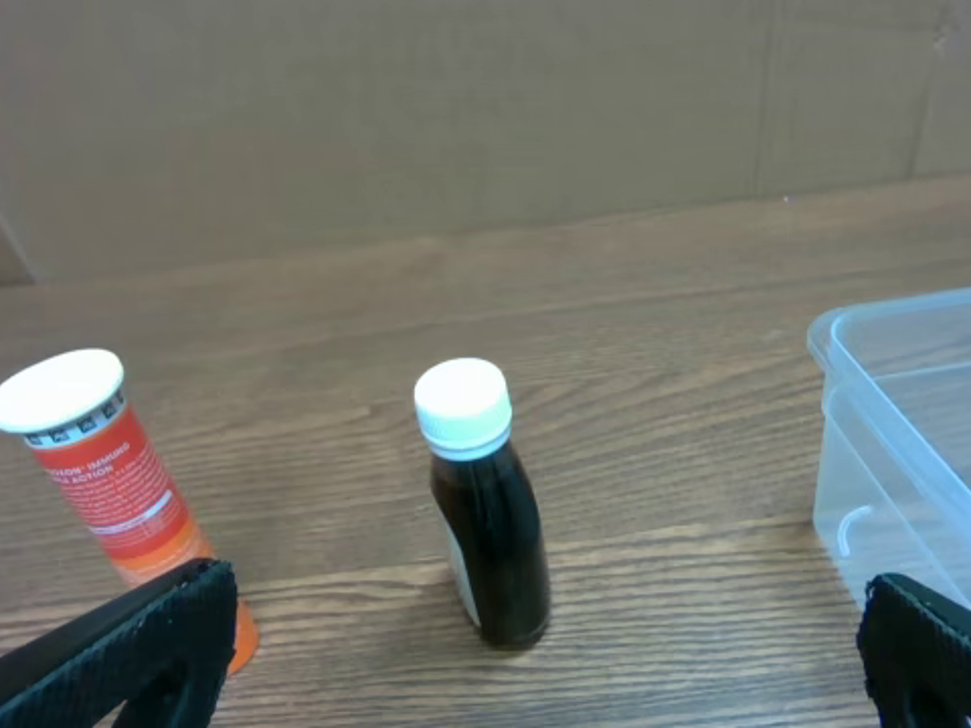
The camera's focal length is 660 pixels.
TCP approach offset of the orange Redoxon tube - 9 centimeters
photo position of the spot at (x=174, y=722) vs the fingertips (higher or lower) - lower
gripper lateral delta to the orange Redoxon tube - 14 centimeters left
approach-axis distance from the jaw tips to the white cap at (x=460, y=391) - 11 centimeters
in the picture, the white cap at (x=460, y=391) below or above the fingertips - above
